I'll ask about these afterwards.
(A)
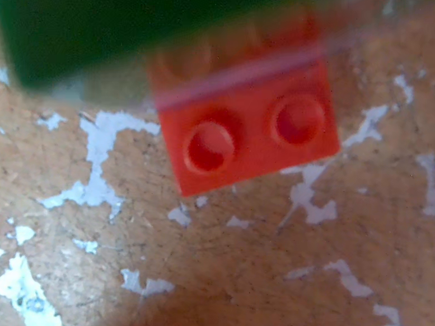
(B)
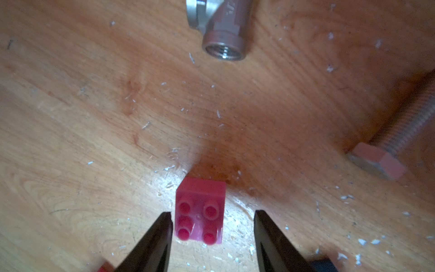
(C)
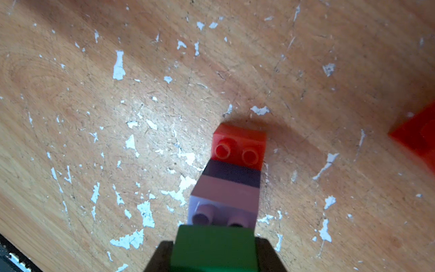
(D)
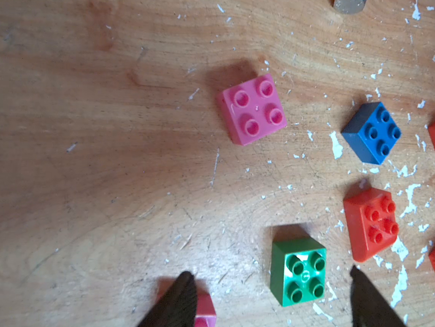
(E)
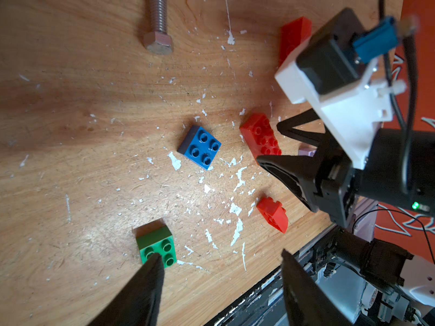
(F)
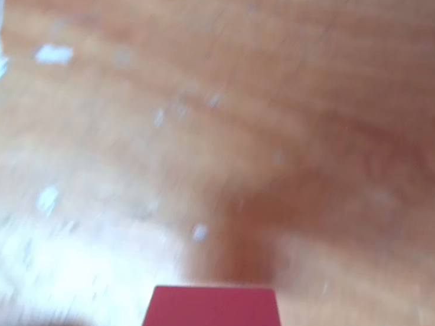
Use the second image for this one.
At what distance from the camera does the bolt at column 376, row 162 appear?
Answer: 82 mm, roughly.
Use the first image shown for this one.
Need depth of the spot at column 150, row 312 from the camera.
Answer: The spot at column 150, row 312 sits about 97 mm away.
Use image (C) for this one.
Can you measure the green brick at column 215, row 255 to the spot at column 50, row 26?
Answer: 185 mm
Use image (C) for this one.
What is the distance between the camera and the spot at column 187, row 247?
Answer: I'd say 77 mm.
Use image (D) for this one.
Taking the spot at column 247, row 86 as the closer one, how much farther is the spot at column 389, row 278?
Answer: Depth difference is 64 mm.
